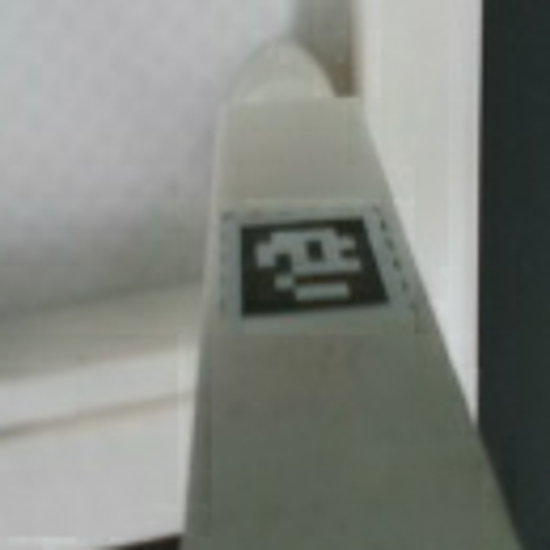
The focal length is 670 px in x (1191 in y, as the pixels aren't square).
What's the distance from my viewpoint to the surface at column 395, row 116, in centimetres? Number only. -> 15.7
Estimate, in the real 3D scene, the distance from the surface at column 391, row 52 to the surface at column 357, row 65. In centimetres, please. Number only. -> 1.5
Need depth of the surface at column 357, row 65 from the camera. In centimetres, please. Number only. -> 16.7
Distance of the surface at column 184, row 437 from the lens, in centimetres? Number only. -> 17.2
Estimate the distance from the camera to the surface at column 518, row 332. In centimetres, please. Number only. -> 20.2
If I'm looking through this camera, how far away is the surface at column 391, row 52, in centimetres? Number only. -> 15.4
I want to know how far the surface at column 518, row 332 is from the surface at column 408, row 145. In centimetres, please. Number only. -> 6.5
